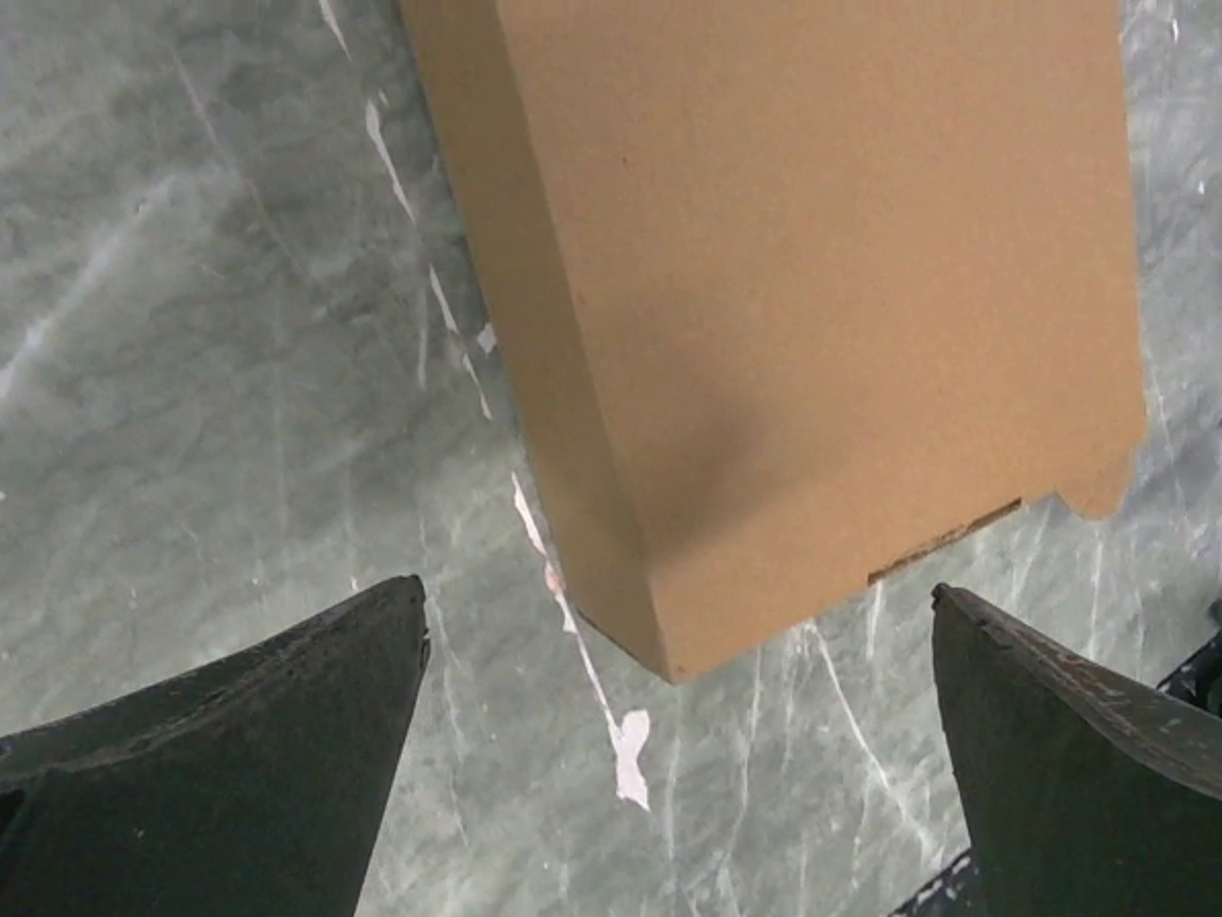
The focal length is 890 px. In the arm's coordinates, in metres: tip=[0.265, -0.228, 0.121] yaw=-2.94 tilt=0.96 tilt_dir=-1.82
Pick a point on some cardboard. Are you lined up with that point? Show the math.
Cardboard: at (795, 193)
Spot straight below the gripper: (479, 540)
Error right in the picture ≈ 0.054 m
Error up in the picture ≈ 0.086 m
Picture right, in the arm's axes = (cos(yaw), sin(yaw)) = (cos(-2.94), sin(-2.94)) = (-0.980, -0.200)
Picture up, in the arm's axes = (-sin(yaw), cos(yaw)) = (0.200, -0.980)
Move = error right × picture right + error up × picture up = 0.054 × (-0.980, -0.200) + 0.086 × (0.200, -0.980) = (-0.036, -0.095) m
Target = tip + move = (0.265, -0.228) + (-0.036, -0.095) = (0.229, -0.323) m
Length of the move = √((-0.036)² + (-0.095)²) = 0.102 m
Lined up (within 0.02 m)? 0.102 ≥ 0.02, so no
